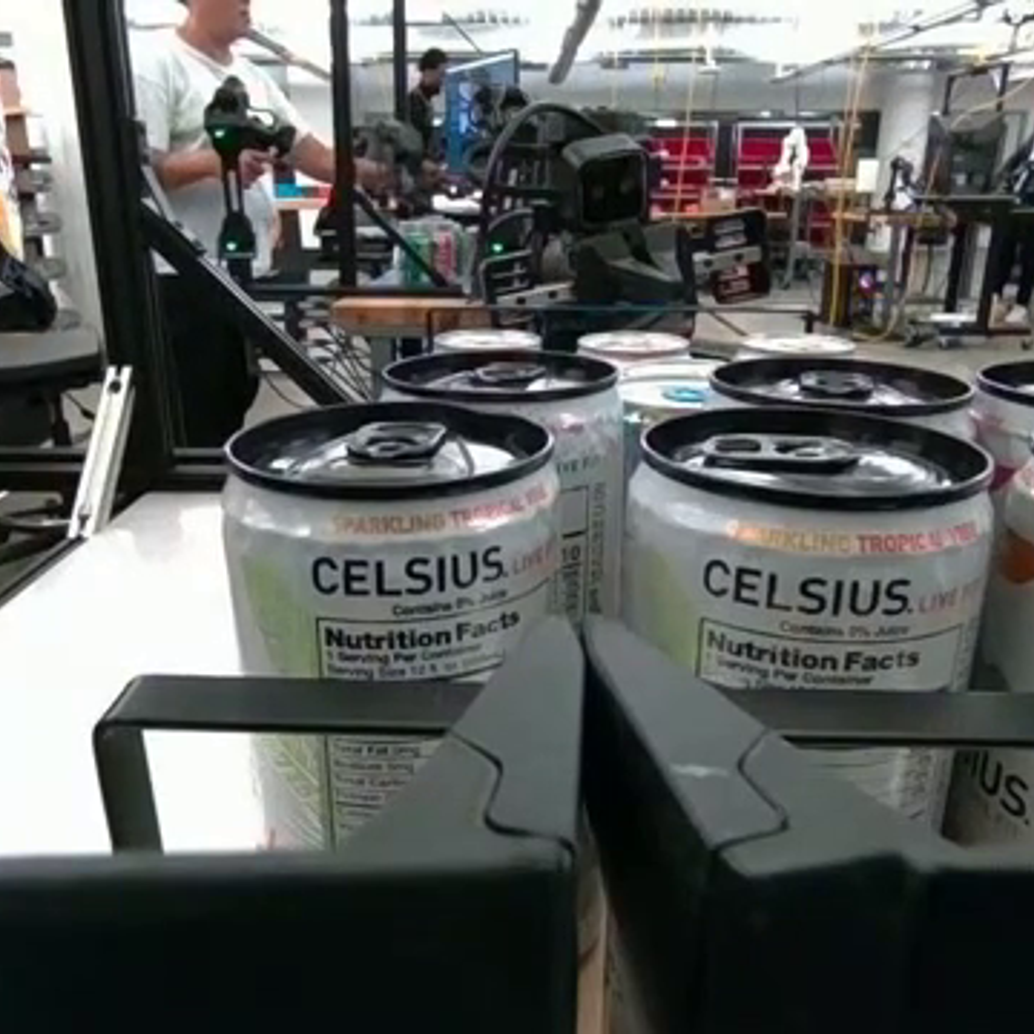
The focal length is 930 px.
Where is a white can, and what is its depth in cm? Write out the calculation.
Location: (808, 515)
Edge pixels: (626, 542), (985, 559)
Apparent span = √((985 − 626)² + (559 − 542)²) = 359 px
True span ≈ 5.3 cm
Distance = focal length × true span / apparent span = 930 × 5.3 / 359 = 13.7 cm
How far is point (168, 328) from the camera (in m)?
0.840
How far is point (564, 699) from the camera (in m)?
0.085
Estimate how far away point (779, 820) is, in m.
0.064
